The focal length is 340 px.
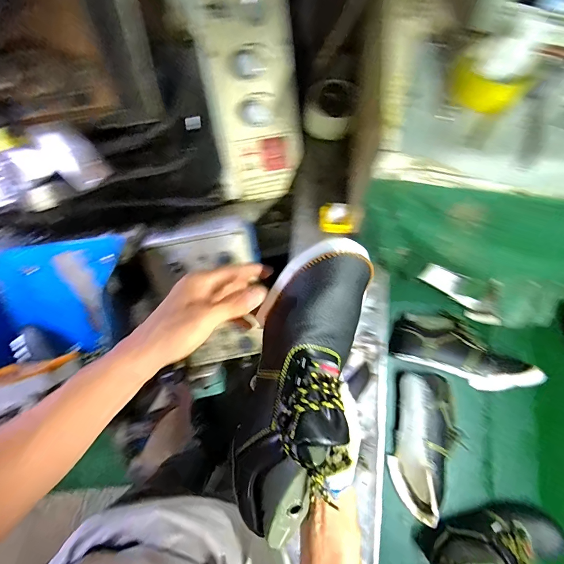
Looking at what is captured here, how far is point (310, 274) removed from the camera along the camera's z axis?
34.6 cm

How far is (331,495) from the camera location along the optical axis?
0.379 meters

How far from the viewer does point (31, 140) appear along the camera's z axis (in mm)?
434

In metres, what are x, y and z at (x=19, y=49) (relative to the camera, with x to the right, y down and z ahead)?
(-0.265, -0.235, 0.342)

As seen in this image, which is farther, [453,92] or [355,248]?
[453,92]

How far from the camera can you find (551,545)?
2.209ft

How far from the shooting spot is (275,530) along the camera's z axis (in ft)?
1.035

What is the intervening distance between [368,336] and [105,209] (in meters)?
0.653

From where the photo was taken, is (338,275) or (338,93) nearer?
(338,275)

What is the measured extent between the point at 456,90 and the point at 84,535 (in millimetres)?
793

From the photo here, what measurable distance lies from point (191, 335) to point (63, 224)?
544 mm

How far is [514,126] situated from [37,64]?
600 mm

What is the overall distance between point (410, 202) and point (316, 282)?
37.7 centimetres

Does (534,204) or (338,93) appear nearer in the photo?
(534,204)

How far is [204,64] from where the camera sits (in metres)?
0.741

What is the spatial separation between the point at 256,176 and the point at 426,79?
0.476 metres

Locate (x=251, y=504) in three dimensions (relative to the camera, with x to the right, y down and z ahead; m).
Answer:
(-0.030, 0.218, 0.332)

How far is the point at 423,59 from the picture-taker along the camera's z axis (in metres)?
0.530

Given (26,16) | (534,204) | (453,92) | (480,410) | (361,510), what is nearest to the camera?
(26,16)

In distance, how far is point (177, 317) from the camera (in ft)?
1.056

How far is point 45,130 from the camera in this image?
0.428 metres

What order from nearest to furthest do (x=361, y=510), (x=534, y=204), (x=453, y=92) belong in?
(x=453, y=92) < (x=534, y=204) < (x=361, y=510)

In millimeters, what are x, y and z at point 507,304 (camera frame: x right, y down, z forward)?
(488, 49, 732)
